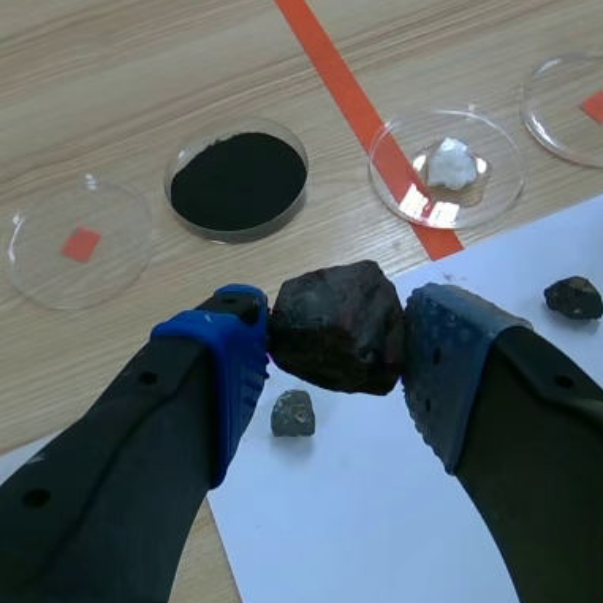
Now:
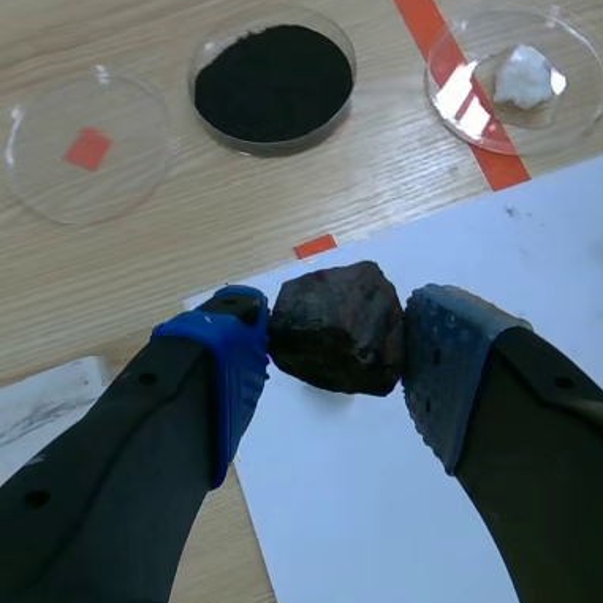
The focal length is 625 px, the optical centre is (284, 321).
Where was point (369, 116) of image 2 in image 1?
[322, 204]
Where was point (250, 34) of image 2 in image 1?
[218, 141]
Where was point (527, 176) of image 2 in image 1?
[461, 246]
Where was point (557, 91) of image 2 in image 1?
[481, 173]
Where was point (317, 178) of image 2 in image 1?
[278, 258]
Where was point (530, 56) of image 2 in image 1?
[455, 146]
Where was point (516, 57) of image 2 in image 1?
[443, 148]
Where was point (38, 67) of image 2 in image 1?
[37, 178]
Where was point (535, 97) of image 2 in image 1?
[462, 180]
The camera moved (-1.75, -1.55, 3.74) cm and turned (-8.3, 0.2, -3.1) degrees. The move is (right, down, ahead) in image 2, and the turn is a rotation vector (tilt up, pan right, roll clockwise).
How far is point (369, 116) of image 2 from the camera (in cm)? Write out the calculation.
In image 1: (322, 204)
Lens distortion: small
With the camera's turn undone = (322, 204) rotated by (8.3, -0.2, 3.1) degrees = (330, 109)
Shift in x = 330 − 369 = -39 px
Pixels from centre = 330 − 284 = 46 px
Depth = (focal length × move right − pixels from centre × move ahead) / shift = (625 × (-1.75) − 46 × 3.74) / (-39) = (-1093.75 − 172.04) / (-39) = -1265.79 / (-39) = 32.5 cm
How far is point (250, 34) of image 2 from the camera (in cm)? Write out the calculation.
In image 1: (218, 141)
Lens distortion: small
With the camera's turn undone = (218, 141) rotated by (8.3, -0.2, 3.1) degrees = (225, 34)
Shift in x = 225 − 250 = -25 px
Pixels from centre = 225 − 284 = -59 px
Depth = (focal length × move right − pixels from centre × move ahead) / shift = (625 × (-1.75) − (-59) × 3.74) / (-25) = (-1093.75 − (-220.66)) / (-25) = -873.09 / (-25) = 34.9 cm
